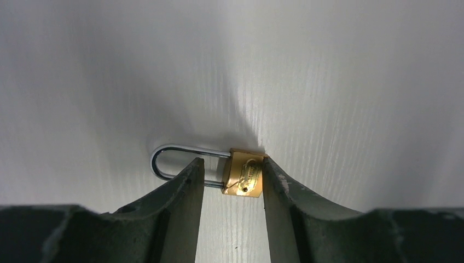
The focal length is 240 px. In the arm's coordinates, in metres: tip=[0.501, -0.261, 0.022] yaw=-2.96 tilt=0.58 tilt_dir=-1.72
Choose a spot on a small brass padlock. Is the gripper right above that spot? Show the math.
Small brass padlock: at (242, 177)
Where the gripper would land: (232, 161)
Gap right in the picture ≈ 0.007 m
Gap up in the picture ≈ -0.012 m
Picture right, in the arm's axes = (cos(yaw), sin(yaw)) = (cos(-2.96), sin(-2.96)) = (-0.984, -0.181)
Picture up, in the arm's axes = (-sin(yaw), cos(yaw)) = (0.181, -0.984)
Move = gap right × picture right + gap up × picture up = 0.007 × (-0.984, -0.181) + (-0.012) × (0.181, -0.984) = (-0.009, 0.011) m
Target = tip + move = (0.501, -0.261) + (-0.009, 0.011) = (0.492, -0.250) m
Length of the move = √((-0.009)² + 0.011²) = 0.014 m
Lined up (within 0.02 m)? 0.014 < 0.02, so yes
